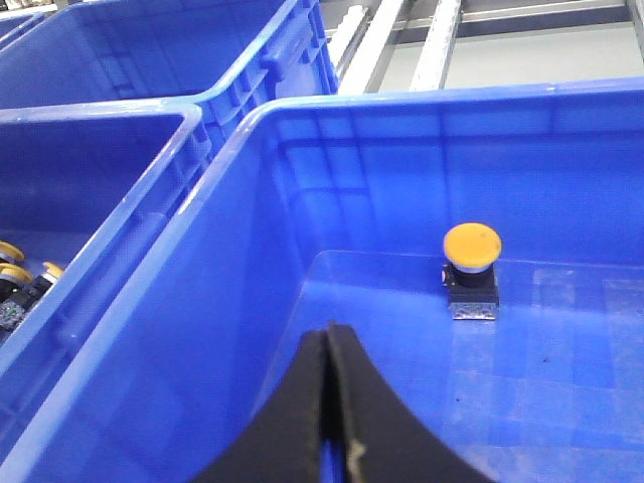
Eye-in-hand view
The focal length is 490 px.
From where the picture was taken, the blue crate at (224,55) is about 66.8 cm away.
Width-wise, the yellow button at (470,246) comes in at 3.7 cm.
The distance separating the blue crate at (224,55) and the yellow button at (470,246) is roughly 47.8 cm.
